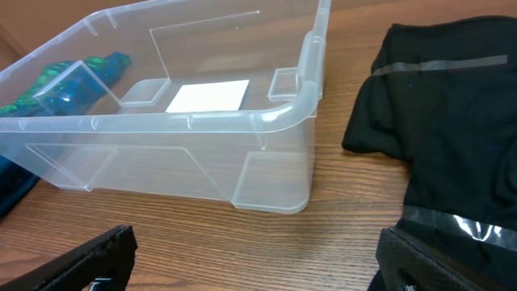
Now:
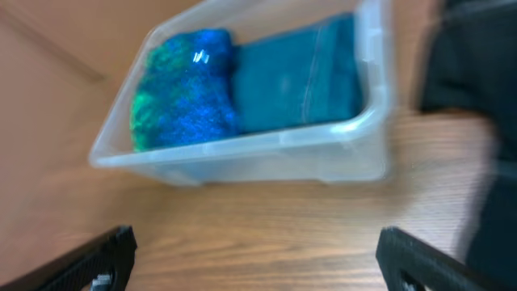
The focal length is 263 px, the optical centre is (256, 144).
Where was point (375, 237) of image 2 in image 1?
[279, 278]
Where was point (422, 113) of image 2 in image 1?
[348, 153]
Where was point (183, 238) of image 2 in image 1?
[41, 256]
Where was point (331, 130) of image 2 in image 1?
[248, 117]
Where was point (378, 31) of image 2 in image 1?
[322, 40]
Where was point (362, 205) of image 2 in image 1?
[272, 239]
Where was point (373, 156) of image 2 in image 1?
[293, 177]
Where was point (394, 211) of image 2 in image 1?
[306, 251]
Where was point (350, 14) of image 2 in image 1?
hidden
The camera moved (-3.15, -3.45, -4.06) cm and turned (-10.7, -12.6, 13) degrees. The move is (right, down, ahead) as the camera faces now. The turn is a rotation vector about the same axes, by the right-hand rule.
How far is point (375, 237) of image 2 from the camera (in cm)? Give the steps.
In image 1: (279, 278)
Lens distortion: small
Corrected for the turn = (279, 278) rotated by (10.7, 12.6, -13) degrees = (359, 212)
Shift in y = 212 - 237 = -25 px
Pixels from centre = 212 - 144 = 68 px
Depth = (focal length * move down - pixels from centre * move ahead) / shift = (263 * (-3.45) - 68 * (-4.06)) / (-25) = (-907.35 - (-276.08)) / (-25) = -631.27 / (-25) = 25.3 cm
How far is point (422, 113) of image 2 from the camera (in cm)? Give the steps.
In image 1: (348, 153)
Lens distortion: small
Corrected for the turn = (348, 153) rotated by (10.7, 12.6, -13) degrees = (416, 71)
Shift in y = 71 - 113 = -42 px
Pixels from centre = 71 - 144 = -73 px
Depth = (focal length * move down - pixels from centre * move ahead) / shift = (263 * (-3.45) - (-73) * (-4.06)) / (-42) = (-907.35 - 296.38) / (-42) = -1203.73 / (-42) = 28.7 cm
